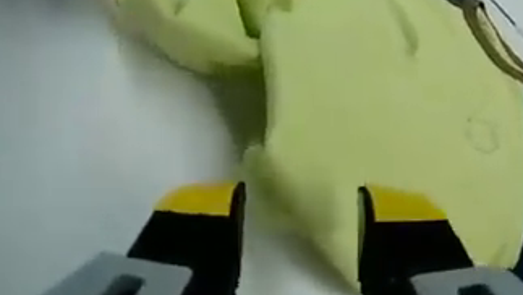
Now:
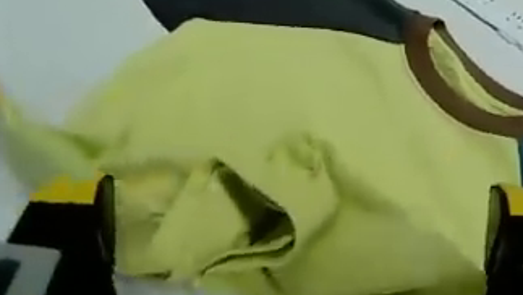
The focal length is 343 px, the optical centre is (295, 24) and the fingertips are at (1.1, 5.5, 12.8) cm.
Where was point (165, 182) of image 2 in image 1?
[306, 48]
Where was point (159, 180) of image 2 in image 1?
[301, 47]
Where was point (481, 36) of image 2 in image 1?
[504, 23]
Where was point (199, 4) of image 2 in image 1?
out of view
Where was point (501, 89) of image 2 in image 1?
[517, 58]
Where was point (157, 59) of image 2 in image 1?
out of view
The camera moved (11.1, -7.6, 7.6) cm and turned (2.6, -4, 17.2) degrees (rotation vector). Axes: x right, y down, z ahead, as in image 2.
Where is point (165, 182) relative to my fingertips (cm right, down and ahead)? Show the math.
Match in image 1: (306, 48)
Lens distortion: too large to triangulate
Depth ≈ 15.7 cm
Right of the camera ≈ -6.8 cm
Down from the camera ≈ 8.3 cm
From the fingertips = (right, down, depth) − fingertips = (-6.8, 8.3, 15.7) − (1.1, 5.5, 12.8) = (-7.9, 2.8, 2.9) cm
Between the fingers? no
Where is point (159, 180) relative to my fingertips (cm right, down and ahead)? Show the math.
Match in image 1: (301, 47)
Lens distortion: too large to triangulate
Depth ≈ 15.7 cm
Right of the camera ≈ -7.2 cm
Down from the camera ≈ 8.2 cm
From the fingertips = (right, down, depth) − fingertips = (-7.2, 8.2, 15.7) − (1.1, 5.5, 12.8) = (-8.3, 2.7, 2.9) cm
Between the fingers? no
